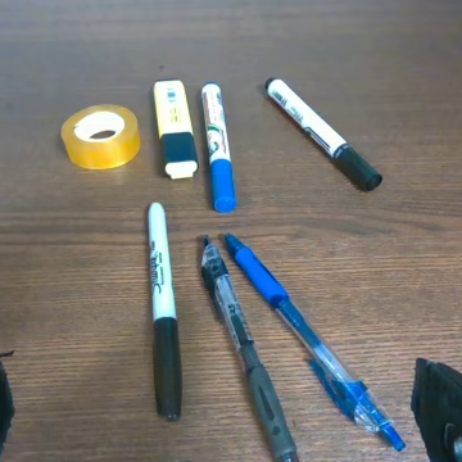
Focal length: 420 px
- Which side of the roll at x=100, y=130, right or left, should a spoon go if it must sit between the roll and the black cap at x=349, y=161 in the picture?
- Right.
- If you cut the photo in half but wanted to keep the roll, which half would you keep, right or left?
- Left.
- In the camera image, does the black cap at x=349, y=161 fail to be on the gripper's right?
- No.
